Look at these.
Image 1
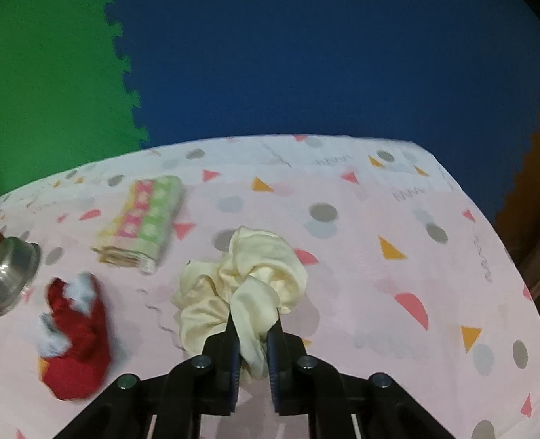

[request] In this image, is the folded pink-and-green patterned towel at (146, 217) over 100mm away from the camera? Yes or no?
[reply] Yes
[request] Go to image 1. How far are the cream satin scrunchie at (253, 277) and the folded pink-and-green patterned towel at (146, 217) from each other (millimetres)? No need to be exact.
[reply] Estimated: 167mm.
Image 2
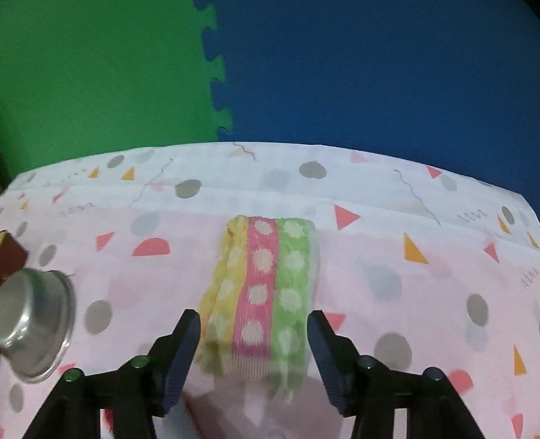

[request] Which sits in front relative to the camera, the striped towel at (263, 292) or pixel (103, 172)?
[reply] That would be the striped towel at (263, 292).
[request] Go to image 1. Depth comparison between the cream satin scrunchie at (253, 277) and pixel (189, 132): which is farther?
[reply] Pixel (189, 132) is further.
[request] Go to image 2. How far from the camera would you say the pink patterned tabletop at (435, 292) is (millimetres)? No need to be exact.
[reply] About 163mm from the camera.
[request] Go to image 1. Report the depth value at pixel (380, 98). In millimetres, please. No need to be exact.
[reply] Approximately 372mm.
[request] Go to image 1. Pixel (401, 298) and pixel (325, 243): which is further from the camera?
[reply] Pixel (325, 243) lies farther out.
